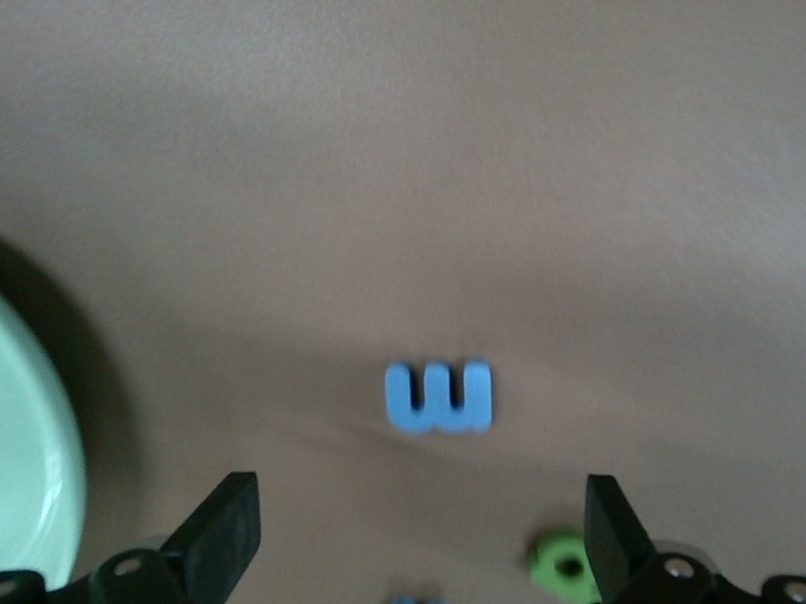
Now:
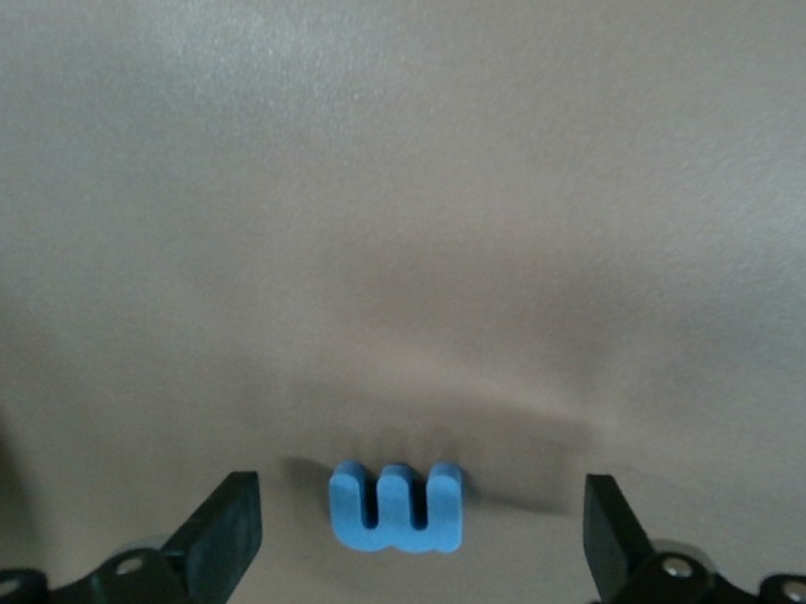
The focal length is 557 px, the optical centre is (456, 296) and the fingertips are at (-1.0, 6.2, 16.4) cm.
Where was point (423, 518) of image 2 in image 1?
[460, 402]
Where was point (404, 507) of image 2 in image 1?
[445, 393]
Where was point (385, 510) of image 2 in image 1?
[430, 397]
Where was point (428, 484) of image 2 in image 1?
[465, 373]
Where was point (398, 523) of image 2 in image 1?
[440, 407]
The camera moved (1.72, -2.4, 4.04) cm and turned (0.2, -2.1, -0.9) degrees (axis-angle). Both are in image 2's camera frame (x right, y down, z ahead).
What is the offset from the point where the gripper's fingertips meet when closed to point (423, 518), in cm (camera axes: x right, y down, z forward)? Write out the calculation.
In image 1: (460, 402)
Lens distortion: small
Without the rotation = (460, 402) rotated by (-0.2, 2.1, 0.9) degrees = (479, 404)
Shift in y = 404 - 518 = -114 px
Pixels from centre = 404 - 296 = 108 px
Depth = (focal length * move down - pixels from centre * move ahead) / shift = (557 * (-2.4) - 108 * 4.04) / (-114) = (-1336.8 - 436.32) / (-114) = -1773.12 / (-114) = 15.6 cm
Right of the camera = (x - centre x) * depth / focal length = (423 - 456) * 15.6 / 557 = -0.9 cm
Down from the camera = (y - centre y) * depth / focal length = (518 - 296) * 15.6 / 557 = 6.2 cm
Offset = (right, down, depth) - fingertips = (-0.9, 6.2, 15.6) - (-1.0, 6.2, 16.4) = (0.1, 0.0, -0.8) cm
Between the fingers? yes
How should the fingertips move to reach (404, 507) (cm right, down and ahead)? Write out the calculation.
In image 1: (445, 393)
Lens distortion: small
Without the rotation = (445, 393) rotated by (-0.2, 2.1, 0.9) degrees = (464, 395)
Shift in y = 395 - 507 = -112 px
Pixels from centre = 395 - 296 = 99 px
Depth = (focal length * move down - pixels from centre * move ahead) / shift = (557 * (-2.4) - 99 * 4.04) / (-112) = (-1336.8 - 399.96) / (-112) = -1736.76 / (-112) = 15.5 cm
Right of the camera = (x - centre x) * depth / focal length = (404 - 456) * 15.5 / 557 = -1.4 cm
Down from the camera = (y - centre y) * depth / focal length = (507 - 296) * 15.5 / 557 = 5.9 cm
Offset = (right, down, depth) - fingertips = (-1.4, 5.9, 15.5) - (-1.0, 6.2, 16.4) = (-0.4, -0.3, -0.9) cm
Between the fingers? yes
